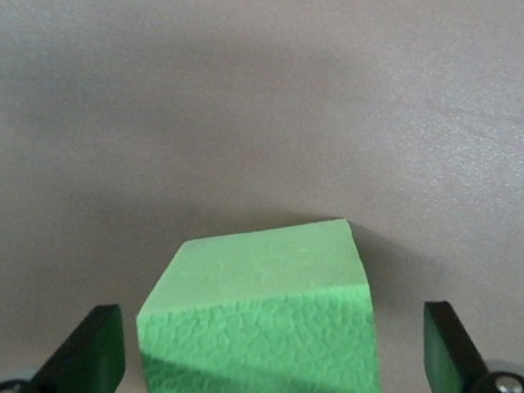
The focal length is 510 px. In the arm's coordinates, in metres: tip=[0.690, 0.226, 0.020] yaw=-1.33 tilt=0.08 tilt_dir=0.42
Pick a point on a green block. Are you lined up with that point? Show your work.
Green block: pixel (260, 342)
Going straight down, the gripper lands at: (275, 310)
Error right in the picture: about -0.001 m
Error up in the picture: about 0.007 m (as if seen from straight overhead; perspective puts the point's pixel below the landing spot)
Picture right, in the arm's axes = (cos(yaw), sin(yaw)) = (cos(-1.33), sin(-1.33)) = (0.238, -0.971)
Picture up, in the arm's axes = (-sin(yaw), cos(yaw)) = (0.971, 0.238)
Move = error right * picture right + error up * picture up = -0.001 * (0.238, -0.971) + 0.007 * (0.971, 0.238) = (0.007, 0.003) m
Goal = tip + move = (0.690, 0.226) + (0.007, 0.003) = (0.697, 0.229) m
Length of the move = sqrt(0.007^2 + 0.003^2) = 0.008 m
Lined up (within 0.02 m)? 0.008 < 0.02, so yes
